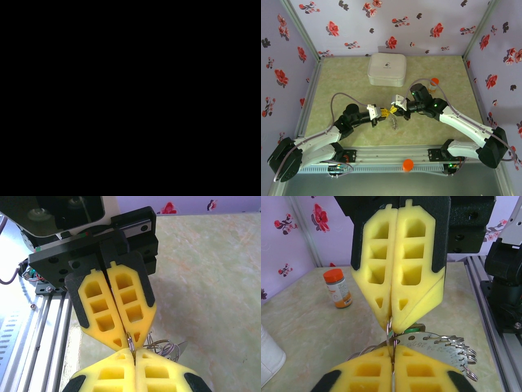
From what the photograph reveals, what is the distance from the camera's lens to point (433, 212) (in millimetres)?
78

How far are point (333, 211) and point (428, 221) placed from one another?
748mm

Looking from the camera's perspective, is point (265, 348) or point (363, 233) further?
point (265, 348)

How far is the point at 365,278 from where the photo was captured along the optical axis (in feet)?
0.286

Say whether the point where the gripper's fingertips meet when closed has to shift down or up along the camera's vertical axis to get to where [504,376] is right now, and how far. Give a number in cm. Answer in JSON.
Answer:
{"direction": "down", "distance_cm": 10.6}

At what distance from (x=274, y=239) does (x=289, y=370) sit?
1.827 feet

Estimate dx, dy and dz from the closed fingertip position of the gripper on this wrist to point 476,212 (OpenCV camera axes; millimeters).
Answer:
(54, -82, 6)

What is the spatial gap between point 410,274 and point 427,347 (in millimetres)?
60

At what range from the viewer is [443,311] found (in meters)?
0.403

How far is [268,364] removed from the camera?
0.306 meters

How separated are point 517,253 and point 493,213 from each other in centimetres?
36.2

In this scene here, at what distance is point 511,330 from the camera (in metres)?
0.318

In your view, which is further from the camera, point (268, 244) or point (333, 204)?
point (333, 204)

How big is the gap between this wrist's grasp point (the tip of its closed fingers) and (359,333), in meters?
0.306

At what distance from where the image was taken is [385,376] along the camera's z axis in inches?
2.38

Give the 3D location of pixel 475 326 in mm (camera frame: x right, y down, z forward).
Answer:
(183, 71, 349)

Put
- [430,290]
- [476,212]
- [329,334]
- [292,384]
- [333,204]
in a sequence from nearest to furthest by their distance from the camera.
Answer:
[430,290], [476,212], [292,384], [329,334], [333,204]

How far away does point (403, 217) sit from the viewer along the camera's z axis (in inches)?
3.26

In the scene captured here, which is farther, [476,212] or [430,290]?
[476,212]

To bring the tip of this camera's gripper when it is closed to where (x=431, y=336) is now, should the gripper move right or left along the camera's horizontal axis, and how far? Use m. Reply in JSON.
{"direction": "right", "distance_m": 0.029}

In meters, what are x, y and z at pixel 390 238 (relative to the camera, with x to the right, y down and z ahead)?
(0.000, -0.029, 0.084)

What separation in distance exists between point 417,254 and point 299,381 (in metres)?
0.341

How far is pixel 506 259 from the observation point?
0.307 m

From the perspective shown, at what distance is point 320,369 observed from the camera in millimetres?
316

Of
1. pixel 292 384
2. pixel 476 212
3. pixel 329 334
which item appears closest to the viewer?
pixel 476 212

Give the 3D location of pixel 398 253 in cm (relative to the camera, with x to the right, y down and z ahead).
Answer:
(0.3, -2.0, 8.2)

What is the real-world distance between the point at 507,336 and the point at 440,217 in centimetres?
34.1
